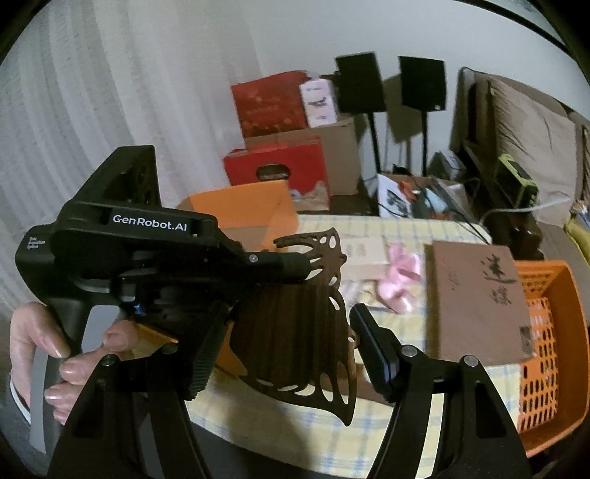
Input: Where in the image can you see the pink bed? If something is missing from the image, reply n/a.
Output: n/a
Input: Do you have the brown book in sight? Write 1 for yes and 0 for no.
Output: 1
